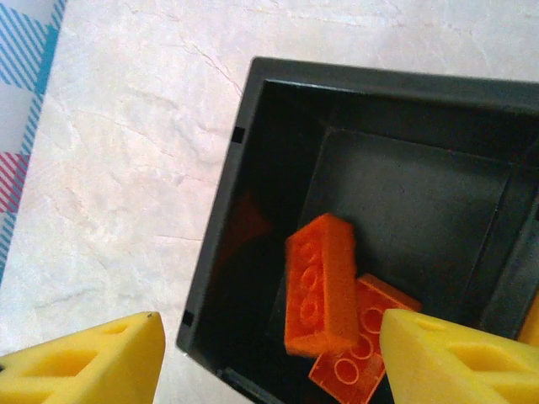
From the wrist cam's point of view, where is the black bin at (253,84) relative to the gripper's aim, horizontally and vertically? [millimeters] -> 7 millimeters to the left, then 55 millimeters up
How far must the jaws travel forward to reach the level of the black bin at (253,84)? [millimeters] -> 85 millimeters
